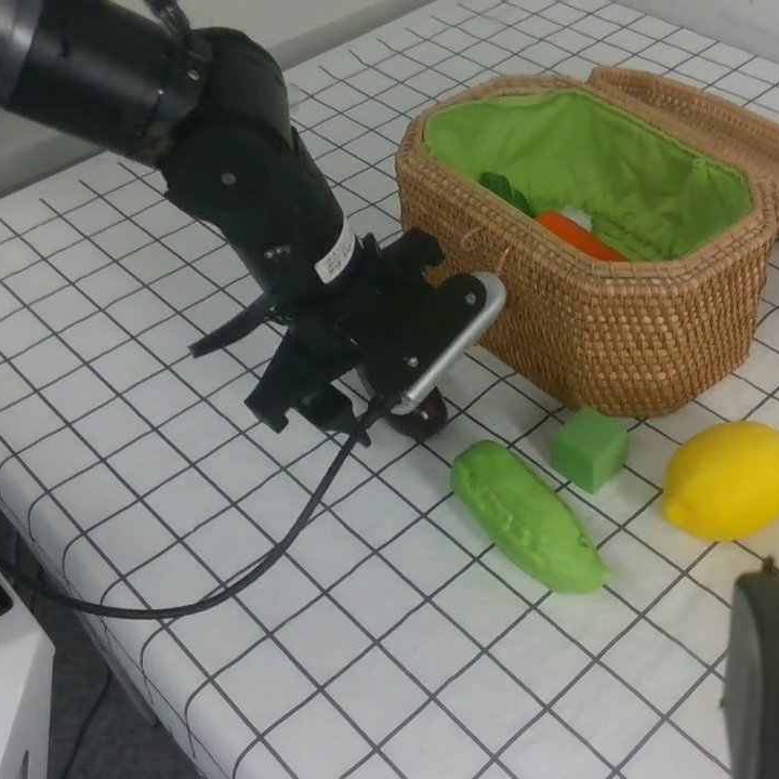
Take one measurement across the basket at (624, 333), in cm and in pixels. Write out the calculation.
True size: about 26.0 cm
Edges: (526, 77), (750, 342)
Size in the image = sqrt((750 - 526)^2 + (342 - 77)^2) = 347 px
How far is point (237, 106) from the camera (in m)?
0.428
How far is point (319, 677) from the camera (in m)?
0.554
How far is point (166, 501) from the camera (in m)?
0.654
